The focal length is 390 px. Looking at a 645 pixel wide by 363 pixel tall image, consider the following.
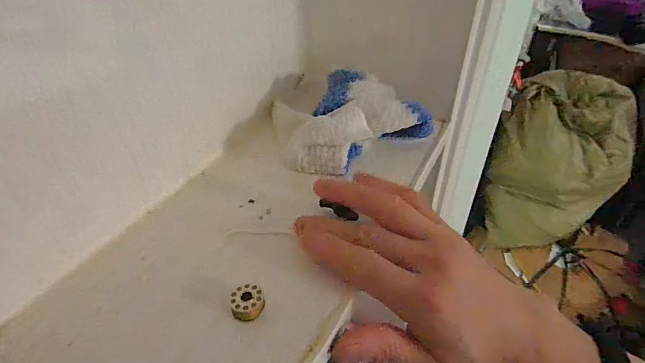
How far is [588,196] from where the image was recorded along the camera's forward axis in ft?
5.045

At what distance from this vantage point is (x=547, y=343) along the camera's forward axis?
260 millimetres

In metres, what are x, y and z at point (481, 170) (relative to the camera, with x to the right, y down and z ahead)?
(0.616, -0.044, 1.511)

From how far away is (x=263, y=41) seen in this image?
0.375m

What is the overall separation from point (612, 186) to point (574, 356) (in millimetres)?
1571

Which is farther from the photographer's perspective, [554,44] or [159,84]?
[554,44]

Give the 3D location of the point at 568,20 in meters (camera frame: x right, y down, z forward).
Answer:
(1.312, -0.861, 2.082)

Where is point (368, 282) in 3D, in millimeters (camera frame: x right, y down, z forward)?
(28, 61, 236)

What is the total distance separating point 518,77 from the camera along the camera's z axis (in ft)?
4.826

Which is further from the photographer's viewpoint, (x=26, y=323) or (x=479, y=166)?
(x=479, y=166)

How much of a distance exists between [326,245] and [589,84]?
1642mm

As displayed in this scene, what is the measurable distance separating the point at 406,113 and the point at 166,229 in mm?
220

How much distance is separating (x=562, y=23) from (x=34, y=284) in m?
2.524

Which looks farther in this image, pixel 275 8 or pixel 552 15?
pixel 552 15

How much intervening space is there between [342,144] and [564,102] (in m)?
1.463

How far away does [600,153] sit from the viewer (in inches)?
58.53

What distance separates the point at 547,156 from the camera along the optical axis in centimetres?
154.3

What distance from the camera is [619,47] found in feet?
5.770

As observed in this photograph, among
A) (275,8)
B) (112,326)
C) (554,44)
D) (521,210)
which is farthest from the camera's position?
(554,44)

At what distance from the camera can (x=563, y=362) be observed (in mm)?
259

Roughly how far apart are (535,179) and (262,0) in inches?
62.54

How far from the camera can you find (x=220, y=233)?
0.285 metres

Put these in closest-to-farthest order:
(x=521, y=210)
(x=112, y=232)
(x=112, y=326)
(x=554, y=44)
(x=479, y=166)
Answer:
(x=112, y=326)
(x=112, y=232)
(x=479, y=166)
(x=521, y=210)
(x=554, y=44)
